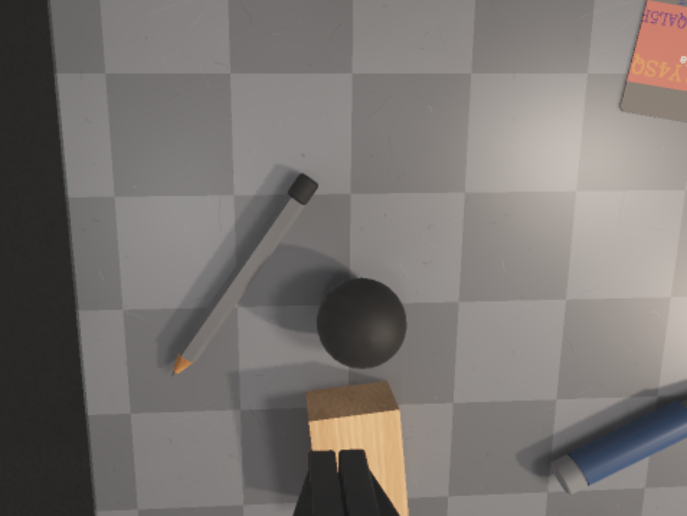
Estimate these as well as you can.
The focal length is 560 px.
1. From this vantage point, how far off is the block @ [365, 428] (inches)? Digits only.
10.0
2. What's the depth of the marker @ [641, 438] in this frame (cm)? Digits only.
29.0
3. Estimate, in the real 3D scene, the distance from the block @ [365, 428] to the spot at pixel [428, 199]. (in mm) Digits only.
108
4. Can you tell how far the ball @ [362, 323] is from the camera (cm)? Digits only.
23.1
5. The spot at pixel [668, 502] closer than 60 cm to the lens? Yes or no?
Yes
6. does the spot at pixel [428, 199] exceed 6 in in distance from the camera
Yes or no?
Yes
